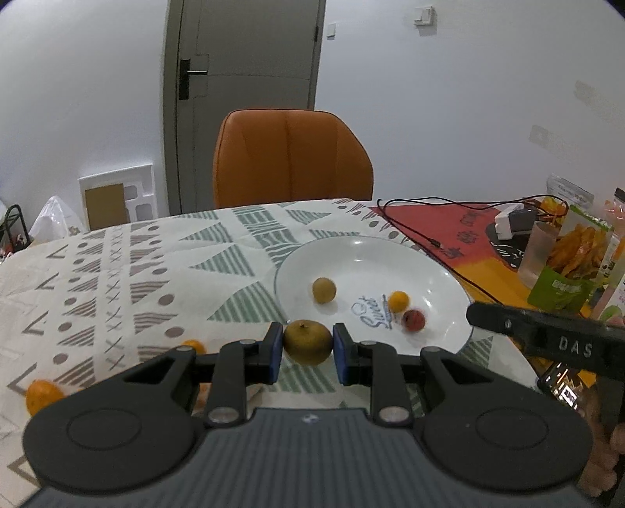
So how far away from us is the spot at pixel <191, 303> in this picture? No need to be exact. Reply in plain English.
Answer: The distance between the camera and the spot at pixel <191, 303> comes out to 0.28 metres.
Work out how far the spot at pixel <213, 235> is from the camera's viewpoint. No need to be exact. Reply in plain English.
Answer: The distance between the camera and the spot at pixel <213, 235> comes out to 0.40 metres.
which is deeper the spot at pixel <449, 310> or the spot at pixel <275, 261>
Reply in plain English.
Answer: Of the pair the spot at pixel <449, 310> and the spot at pixel <275, 261>, the one farther out is the spot at pixel <275, 261>.
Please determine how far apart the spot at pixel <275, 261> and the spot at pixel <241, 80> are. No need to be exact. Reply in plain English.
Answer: The 3D distance between the spot at pixel <275, 261> and the spot at pixel <241, 80> comes to 1.42 metres.
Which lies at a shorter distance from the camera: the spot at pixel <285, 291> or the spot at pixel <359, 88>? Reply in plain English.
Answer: Comparing how far the spot at pixel <285, 291> and the spot at pixel <359, 88> are from the camera, the nearer is the spot at pixel <285, 291>.
